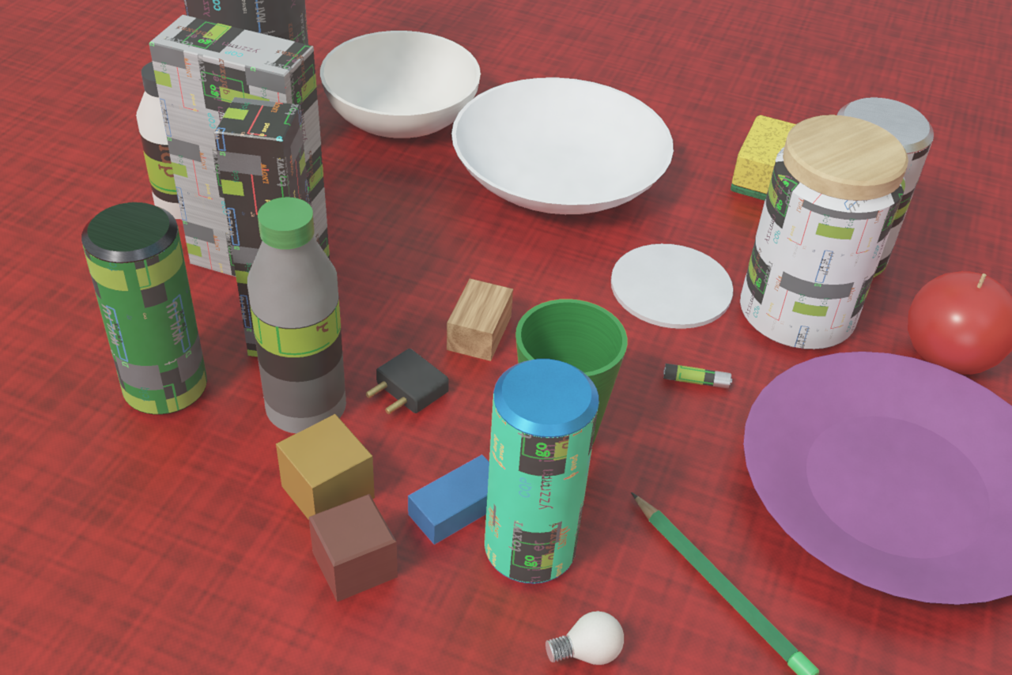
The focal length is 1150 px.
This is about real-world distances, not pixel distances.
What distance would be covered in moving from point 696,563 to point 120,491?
1.121 ft

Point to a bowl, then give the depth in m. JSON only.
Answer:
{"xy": [562, 145], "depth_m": 0.955}

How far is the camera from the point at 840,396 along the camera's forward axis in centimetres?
75.3

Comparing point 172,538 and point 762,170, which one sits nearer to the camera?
point 172,538

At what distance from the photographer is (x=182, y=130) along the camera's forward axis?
746 mm

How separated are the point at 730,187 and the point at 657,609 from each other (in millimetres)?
407

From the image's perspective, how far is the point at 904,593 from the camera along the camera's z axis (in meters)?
0.631

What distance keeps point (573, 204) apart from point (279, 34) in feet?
0.815

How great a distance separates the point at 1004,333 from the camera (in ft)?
2.447

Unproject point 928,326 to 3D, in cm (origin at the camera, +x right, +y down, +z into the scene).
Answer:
(28.0, -0.7, 75.9)

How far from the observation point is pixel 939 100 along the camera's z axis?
1042 millimetres

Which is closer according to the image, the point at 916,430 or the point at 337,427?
the point at 337,427

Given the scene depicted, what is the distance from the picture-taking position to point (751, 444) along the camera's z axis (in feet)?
2.314

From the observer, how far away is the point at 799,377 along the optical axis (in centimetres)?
75.1

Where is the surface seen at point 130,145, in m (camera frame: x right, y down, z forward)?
(-0.305, -0.156, 0.932)

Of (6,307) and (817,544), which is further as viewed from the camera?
(6,307)

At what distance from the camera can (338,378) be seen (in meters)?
0.710

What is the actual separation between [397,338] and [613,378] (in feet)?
0.587

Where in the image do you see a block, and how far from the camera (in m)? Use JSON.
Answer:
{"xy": [479, 319], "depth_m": 0.767}
